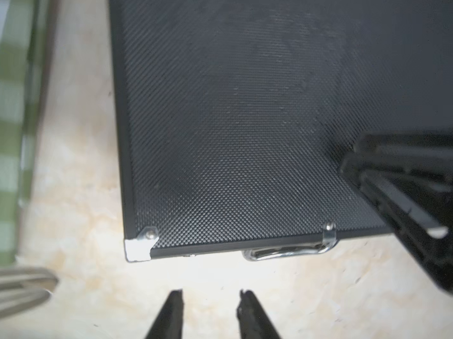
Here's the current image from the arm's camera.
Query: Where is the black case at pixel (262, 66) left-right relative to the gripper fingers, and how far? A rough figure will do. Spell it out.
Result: thirty-seven millimetres right
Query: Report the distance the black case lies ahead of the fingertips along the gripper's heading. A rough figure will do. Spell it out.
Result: seventy-nine millimetres
